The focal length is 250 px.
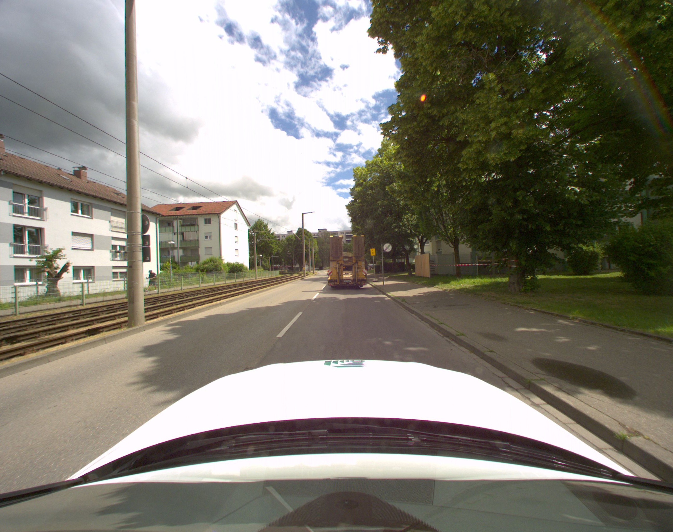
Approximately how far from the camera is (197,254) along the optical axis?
47.9 meters

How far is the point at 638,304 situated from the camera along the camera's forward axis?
6.90m

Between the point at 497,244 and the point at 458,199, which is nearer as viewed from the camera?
the point at 497,244

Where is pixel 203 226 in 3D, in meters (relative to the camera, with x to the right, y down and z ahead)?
(-25.29, -6.99, 46.38)

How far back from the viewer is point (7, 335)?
7.24 meters

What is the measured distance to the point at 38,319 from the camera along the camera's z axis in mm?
9317

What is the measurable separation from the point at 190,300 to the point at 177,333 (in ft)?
28.5

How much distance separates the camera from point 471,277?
1695cm

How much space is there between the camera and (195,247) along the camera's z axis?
47745 millimetres

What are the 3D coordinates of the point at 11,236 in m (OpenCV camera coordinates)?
(-22.07, -1.84, 16.86)

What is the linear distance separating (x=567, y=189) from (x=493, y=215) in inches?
147

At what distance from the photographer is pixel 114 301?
1393 cm

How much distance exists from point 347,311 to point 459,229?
4820mm

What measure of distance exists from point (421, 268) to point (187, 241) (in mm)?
42664

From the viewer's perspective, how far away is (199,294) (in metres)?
17.2

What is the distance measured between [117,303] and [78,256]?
1370 cm

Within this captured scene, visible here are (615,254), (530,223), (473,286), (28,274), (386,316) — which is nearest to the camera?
(386,316)

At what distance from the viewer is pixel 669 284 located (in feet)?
26.6

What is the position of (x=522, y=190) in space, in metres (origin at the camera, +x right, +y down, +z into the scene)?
(5.57, -2.26, 7.75)

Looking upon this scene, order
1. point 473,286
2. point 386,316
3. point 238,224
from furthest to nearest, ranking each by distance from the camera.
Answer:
point 238,224 → point 473,286 → point 386,316

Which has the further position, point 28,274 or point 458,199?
point 28,274

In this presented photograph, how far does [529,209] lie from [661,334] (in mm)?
4662
